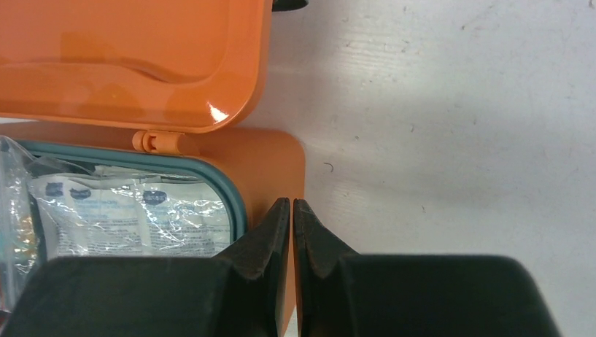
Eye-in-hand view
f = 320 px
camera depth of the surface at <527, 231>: 21.2cm
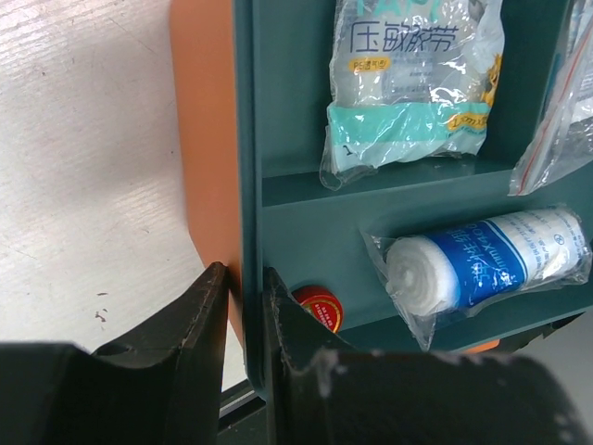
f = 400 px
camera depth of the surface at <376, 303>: 20.3cm
